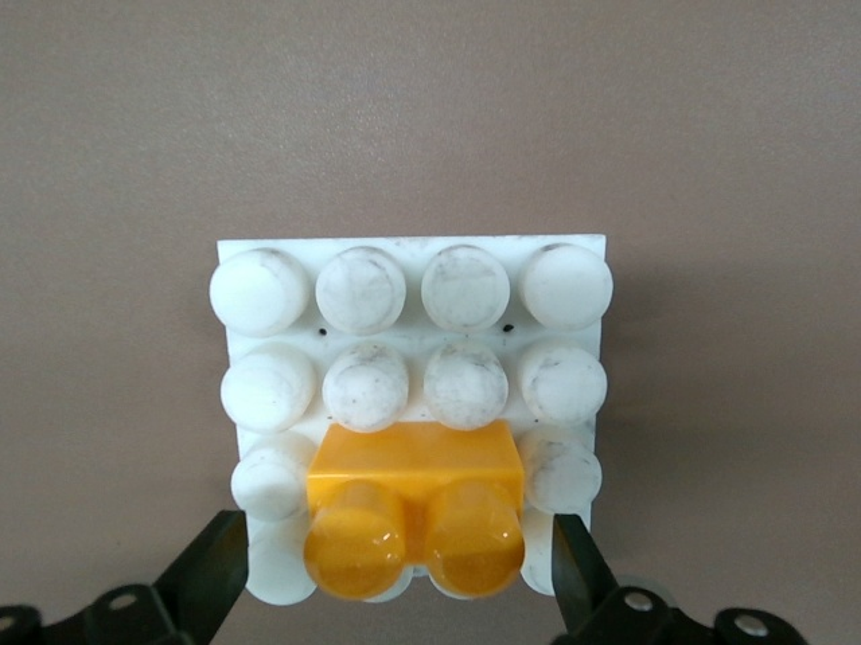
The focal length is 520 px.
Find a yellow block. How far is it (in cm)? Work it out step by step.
Position in the image: (408, 493)
Edges: (412, 422), (414, 563)
Size in pixels = sqrt((414 - 412)**2 + (563 - 422)**2) = 141 px
Real size ~ 4.4 cm
Distance from the camera = focal length * real size / size in pixels = 520 * 4.4 / 141 = 16.2 cm
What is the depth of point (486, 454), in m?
0.160
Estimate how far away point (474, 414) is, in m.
0.170
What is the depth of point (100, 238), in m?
0.174
